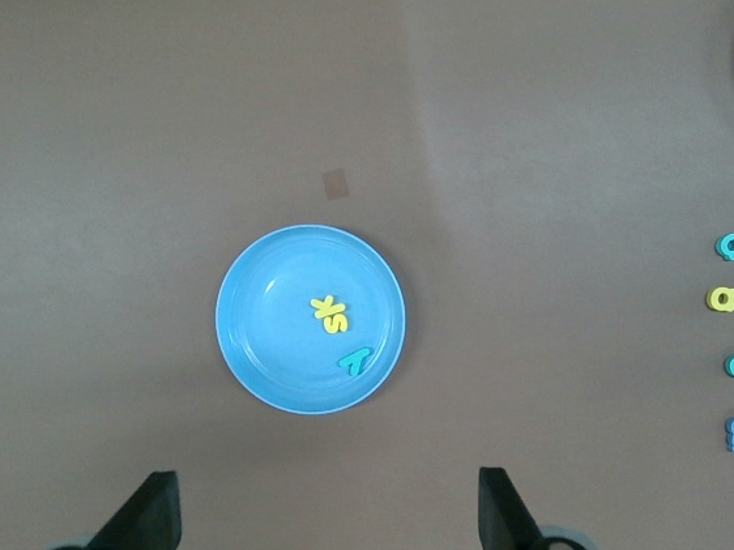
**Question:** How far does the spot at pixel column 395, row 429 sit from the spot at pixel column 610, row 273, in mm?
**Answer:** The distance separating the spot at pixel column 610, row 273 and the spot at pixel column 395, row 429 is roughly 280 millimeters.

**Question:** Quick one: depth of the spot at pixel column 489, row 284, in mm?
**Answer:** Measured from the camera, the spot at pixel column 489, row 284 is 535 millimeters away.

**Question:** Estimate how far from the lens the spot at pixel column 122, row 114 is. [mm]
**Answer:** From where the picture was taken, the spot at pixel column 122, row 114 is about 554 millimeters away.

